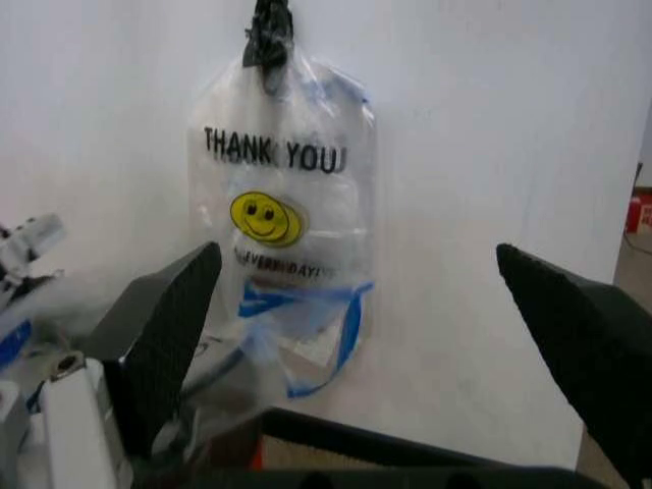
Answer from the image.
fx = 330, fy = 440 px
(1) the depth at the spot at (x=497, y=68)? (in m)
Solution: 0.454
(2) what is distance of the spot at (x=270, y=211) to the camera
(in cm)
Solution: 55.1
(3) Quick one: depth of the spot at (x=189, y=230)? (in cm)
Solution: 64.6
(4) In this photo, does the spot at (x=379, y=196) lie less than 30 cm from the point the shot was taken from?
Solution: Nope.
